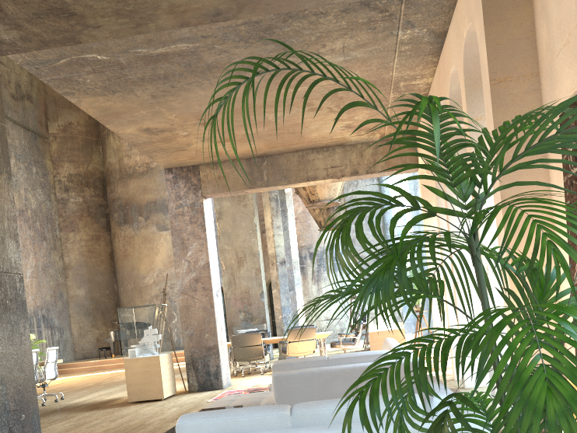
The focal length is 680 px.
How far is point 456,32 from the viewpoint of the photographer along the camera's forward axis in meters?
6.91

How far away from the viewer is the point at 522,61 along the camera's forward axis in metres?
5.58

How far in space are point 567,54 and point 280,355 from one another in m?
13.6

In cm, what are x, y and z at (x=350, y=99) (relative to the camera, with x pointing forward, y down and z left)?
(933, -149, -81)

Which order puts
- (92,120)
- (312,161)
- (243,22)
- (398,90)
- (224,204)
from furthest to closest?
(92,120)
(224,204)
(312,161)
(398,90)
(243,22)

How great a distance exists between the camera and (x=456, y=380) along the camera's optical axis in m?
9.16

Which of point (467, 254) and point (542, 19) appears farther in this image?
point (467, 254)

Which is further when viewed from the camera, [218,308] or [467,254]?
[218,308]

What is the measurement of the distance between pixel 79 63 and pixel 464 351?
20.9ft

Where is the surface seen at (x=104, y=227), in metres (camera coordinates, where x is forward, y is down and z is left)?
(27.54, 0.46, 7.31)

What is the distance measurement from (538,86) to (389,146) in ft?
20.0

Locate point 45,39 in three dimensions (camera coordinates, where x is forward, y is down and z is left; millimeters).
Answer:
(5165, -1238, 1730)

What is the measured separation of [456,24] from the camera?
6922 mm

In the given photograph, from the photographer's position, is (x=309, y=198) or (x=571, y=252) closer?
(x=571, y=252)

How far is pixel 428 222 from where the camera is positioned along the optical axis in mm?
11439

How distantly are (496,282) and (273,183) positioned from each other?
588cm

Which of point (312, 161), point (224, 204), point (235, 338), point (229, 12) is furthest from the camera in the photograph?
point (224, 204)

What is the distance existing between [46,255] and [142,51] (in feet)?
63.7

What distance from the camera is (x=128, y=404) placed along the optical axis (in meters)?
10.5

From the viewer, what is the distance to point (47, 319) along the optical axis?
23980mm

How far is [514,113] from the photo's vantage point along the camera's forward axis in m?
5.53

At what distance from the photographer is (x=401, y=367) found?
19.4ft

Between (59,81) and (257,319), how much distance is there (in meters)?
11.7
